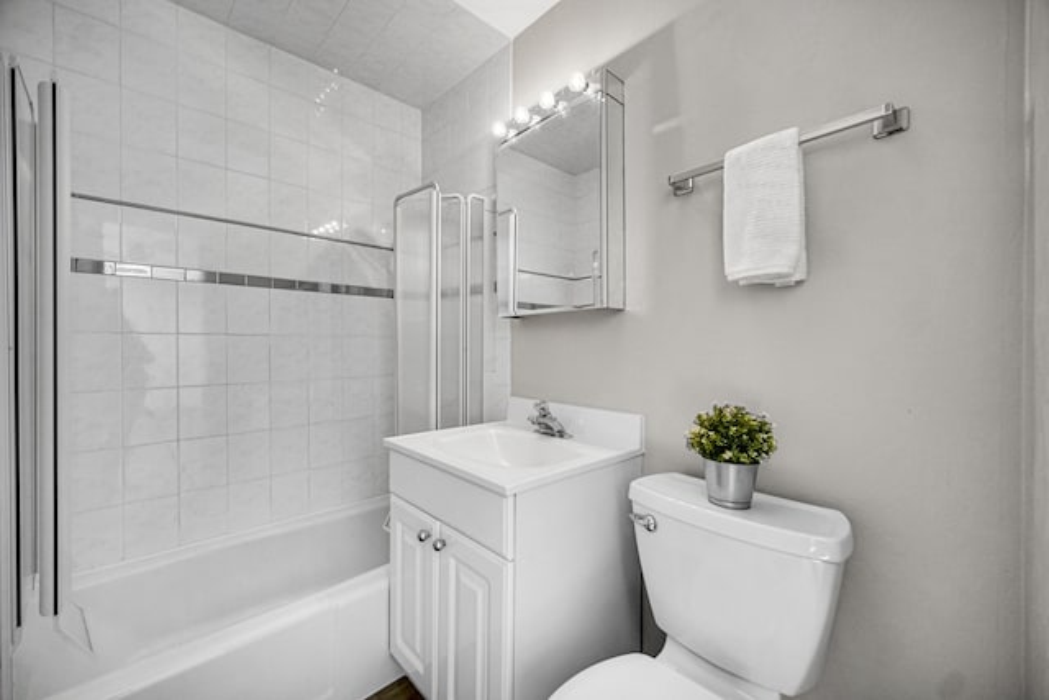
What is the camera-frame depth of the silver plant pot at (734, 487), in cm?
96.3
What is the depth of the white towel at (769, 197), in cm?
101.5
